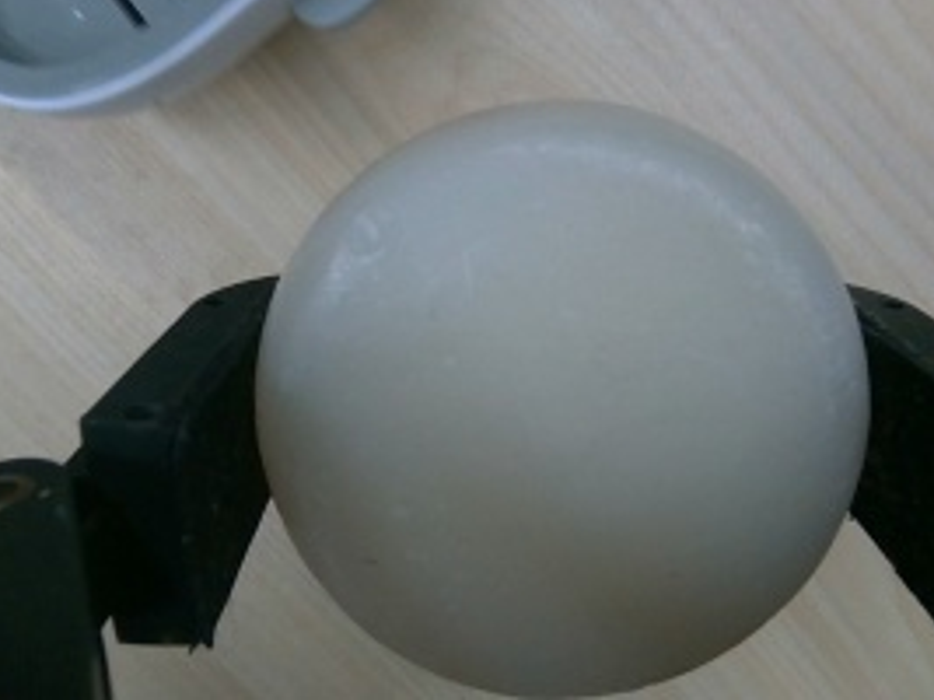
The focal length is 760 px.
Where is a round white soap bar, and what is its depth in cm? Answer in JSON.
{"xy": [564, 369], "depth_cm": 7.3}
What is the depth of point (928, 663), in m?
0.198
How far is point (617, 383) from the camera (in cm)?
7.3
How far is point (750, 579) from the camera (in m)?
0.077
